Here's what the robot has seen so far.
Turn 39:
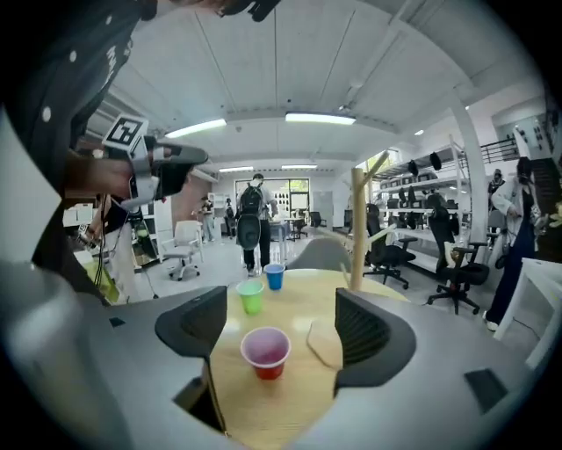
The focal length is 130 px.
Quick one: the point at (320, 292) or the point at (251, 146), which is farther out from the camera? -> point at (251, 146)
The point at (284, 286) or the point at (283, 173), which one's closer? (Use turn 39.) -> point at (284, 286)
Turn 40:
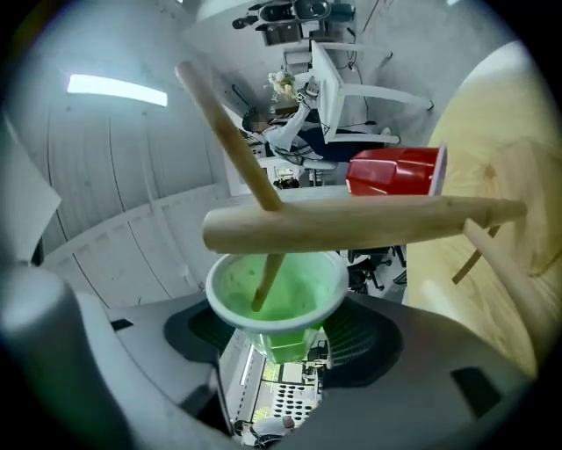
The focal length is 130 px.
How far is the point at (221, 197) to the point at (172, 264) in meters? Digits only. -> 1.7
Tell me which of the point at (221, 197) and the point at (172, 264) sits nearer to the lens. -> point at (172, 264)
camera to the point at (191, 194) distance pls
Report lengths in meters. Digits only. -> 2.1
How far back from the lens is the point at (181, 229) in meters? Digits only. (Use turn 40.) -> 1.9
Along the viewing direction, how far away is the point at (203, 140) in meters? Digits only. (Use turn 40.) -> 2.2
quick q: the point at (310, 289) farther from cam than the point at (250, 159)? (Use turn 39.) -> No.
